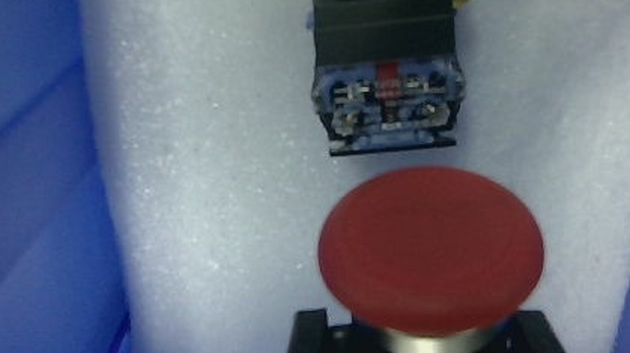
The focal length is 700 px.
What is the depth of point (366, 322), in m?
0.13
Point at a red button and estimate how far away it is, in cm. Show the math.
Location: (430, 251)
Edge pixels: (319, 251), (543, 251)
Span in pixels = 543 - 319 = 224 px
Actual span ≈ 4.4 cm
Distance from the camera = focal length × actual span / span in pixels = 700 × 4.4 / 224 = 13.8 cm
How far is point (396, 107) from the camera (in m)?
0.17
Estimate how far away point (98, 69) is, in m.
0.20
